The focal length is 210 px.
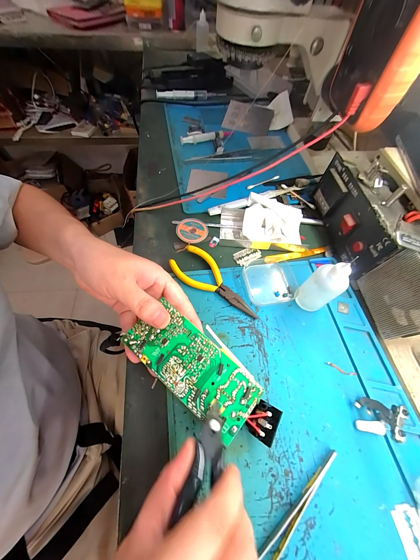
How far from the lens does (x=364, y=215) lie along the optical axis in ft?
0.820

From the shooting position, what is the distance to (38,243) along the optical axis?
0.924 feet

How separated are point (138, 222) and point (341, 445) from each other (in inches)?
14.25

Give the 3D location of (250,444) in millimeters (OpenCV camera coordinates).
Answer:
(38, 155, 198)

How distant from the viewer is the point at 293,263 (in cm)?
29.9

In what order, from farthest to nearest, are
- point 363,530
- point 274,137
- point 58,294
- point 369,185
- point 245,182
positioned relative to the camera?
1. point 58,294
2. point 274,137
3. point 245,182
4. point 369,185
5. point 363,530

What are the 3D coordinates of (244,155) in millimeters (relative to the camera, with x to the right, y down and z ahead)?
(65, -237, 399)

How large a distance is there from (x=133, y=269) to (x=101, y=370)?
0.294 m

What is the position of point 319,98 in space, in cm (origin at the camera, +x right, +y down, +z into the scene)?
(16.4, -27.2, 31.4)

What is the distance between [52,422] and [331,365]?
1.208 ft

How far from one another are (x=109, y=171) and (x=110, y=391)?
1478 millimetres

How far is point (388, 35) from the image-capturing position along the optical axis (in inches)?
6.67

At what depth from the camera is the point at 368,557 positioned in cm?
16.7

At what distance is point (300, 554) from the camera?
0.166 m

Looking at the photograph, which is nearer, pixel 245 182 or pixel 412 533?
pixel 412 533

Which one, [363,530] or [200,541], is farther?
[363,530]

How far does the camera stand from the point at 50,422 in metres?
0.283

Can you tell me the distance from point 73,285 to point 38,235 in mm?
949

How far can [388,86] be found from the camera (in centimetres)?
18.6

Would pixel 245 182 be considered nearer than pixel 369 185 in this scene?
No

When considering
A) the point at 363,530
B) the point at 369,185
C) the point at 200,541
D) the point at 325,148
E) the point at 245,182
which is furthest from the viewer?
the point at 325,148

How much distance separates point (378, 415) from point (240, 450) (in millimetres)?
143

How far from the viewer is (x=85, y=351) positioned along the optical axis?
40.2 centimetres
